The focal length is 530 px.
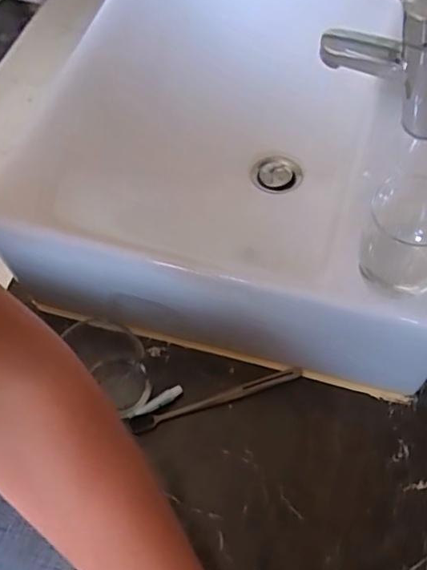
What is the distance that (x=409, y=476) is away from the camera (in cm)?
47.0

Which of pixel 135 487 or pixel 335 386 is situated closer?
pixel 135 487

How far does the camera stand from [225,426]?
515mm

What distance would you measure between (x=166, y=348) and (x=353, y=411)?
210 millimetres

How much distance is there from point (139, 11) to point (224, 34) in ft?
0.592

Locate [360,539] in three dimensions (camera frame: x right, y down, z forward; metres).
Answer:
(0.135, 0.235, 0.440)

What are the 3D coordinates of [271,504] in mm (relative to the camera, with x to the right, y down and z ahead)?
(55, 209, 469)

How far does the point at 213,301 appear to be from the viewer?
497mm

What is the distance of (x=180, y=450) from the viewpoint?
50.4 centimetres

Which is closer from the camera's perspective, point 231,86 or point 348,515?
point 348,515

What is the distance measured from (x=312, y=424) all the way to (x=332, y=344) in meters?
0.090

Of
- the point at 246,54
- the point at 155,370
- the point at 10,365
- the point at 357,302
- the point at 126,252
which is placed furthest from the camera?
the point at 246,54

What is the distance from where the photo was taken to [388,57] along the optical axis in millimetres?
517

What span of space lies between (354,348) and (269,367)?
0.105m

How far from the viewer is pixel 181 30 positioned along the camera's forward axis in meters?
0.900

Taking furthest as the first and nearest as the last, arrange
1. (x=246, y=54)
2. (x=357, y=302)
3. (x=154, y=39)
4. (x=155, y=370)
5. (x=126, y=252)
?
1. (x=154, y=39)
2. (x=246, y=54)
3. (x=155, y=370)
4. (x=126, y=252)
5. (x=357, y=302)

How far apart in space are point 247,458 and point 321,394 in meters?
0.104

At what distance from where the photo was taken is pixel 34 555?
0.342m

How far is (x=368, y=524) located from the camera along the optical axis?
447 mm

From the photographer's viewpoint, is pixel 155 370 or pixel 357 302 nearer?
pixel 357 302

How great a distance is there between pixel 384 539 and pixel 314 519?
6.8 cm

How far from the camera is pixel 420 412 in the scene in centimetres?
50.8

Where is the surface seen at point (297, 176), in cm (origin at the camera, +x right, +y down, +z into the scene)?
(10.4, -12.3, 65.8)
